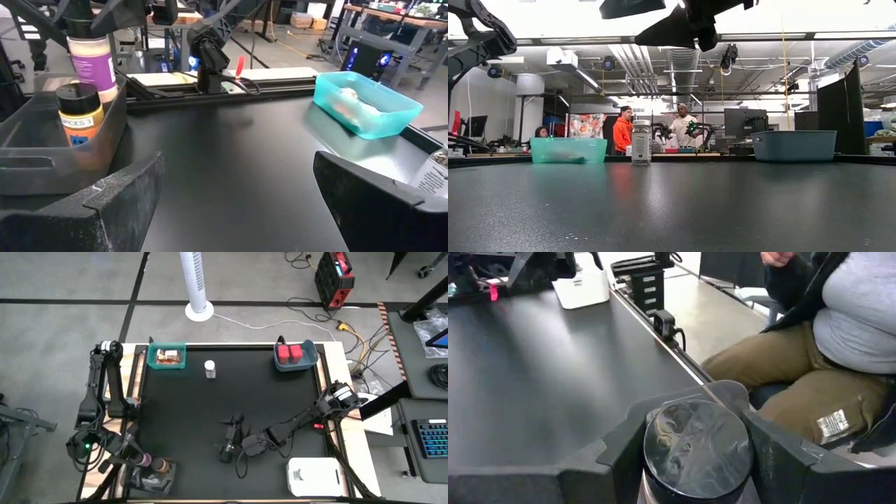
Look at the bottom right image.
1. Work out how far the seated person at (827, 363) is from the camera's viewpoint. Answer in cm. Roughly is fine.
70
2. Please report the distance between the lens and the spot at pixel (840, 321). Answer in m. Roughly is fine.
0.62
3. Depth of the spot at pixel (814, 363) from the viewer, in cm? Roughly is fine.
74
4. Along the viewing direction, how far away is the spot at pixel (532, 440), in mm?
293
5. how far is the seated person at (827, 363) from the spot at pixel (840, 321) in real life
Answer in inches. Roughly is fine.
6
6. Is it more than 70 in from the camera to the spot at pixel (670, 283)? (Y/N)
Y
